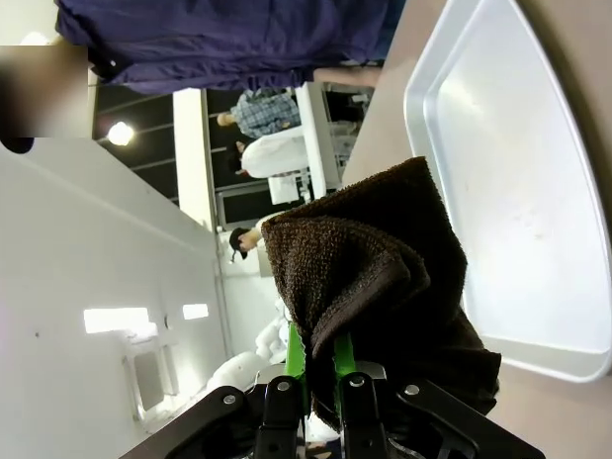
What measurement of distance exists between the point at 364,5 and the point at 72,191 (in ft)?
8.456

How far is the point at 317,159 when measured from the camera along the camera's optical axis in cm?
212.2

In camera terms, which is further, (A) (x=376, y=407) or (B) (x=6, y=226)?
(B) (x=6, y=226)

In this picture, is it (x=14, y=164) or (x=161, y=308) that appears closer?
(x=14, y=164)

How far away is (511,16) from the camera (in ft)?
0.764

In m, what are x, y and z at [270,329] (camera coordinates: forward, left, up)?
(2.622, 0.269, -0.753)

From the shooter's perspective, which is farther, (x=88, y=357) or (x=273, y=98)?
(x=273, y=98)

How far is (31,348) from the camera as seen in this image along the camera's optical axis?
5.190ft

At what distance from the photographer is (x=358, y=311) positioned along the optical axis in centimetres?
11.5

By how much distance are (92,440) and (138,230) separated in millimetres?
2106

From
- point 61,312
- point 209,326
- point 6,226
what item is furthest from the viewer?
point 209,326

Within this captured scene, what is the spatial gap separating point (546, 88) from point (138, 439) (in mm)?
3247

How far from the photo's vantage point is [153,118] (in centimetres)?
529.7

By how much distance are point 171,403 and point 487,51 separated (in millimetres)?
3784

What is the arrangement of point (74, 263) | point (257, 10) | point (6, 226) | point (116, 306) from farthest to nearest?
point (116, 306) > point (74, 263) > point (6, 226) > point (257, 10)

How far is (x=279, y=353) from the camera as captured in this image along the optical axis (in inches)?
99.66

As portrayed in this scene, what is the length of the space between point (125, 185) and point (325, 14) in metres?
3.202

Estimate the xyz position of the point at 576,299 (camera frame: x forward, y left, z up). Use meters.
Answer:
(0.224, -0.214, -0.054)

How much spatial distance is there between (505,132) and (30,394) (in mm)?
2338

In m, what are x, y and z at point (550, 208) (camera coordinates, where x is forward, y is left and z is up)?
(0.249, -0.201, 0.019)

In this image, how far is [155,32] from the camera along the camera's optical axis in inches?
22.69

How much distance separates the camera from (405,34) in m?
0.469

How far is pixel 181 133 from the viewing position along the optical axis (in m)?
5.408
